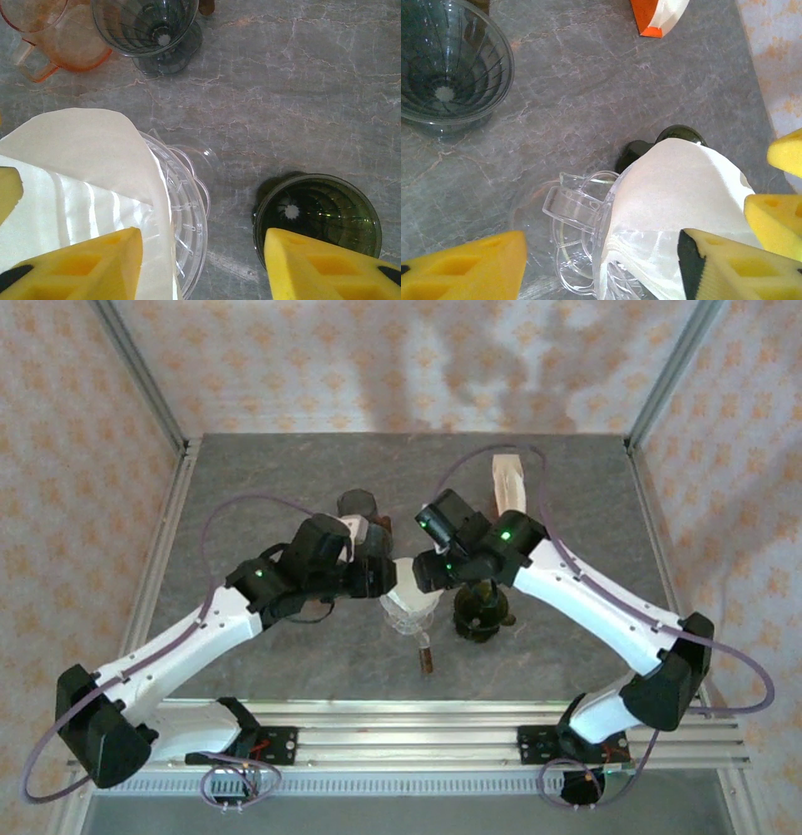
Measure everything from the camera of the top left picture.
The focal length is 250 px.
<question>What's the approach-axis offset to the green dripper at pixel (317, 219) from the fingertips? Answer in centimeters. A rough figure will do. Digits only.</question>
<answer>14</answer>
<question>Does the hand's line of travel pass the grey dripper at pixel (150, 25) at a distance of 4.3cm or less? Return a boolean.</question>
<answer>false</answer>
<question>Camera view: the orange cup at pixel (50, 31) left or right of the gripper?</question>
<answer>left</answer>
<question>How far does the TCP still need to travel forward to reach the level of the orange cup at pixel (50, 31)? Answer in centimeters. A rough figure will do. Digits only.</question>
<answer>29</answer>
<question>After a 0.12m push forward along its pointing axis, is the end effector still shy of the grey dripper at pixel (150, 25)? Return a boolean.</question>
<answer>true</answer>
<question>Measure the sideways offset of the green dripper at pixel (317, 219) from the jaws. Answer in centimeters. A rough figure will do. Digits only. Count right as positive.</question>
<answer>13</answer>
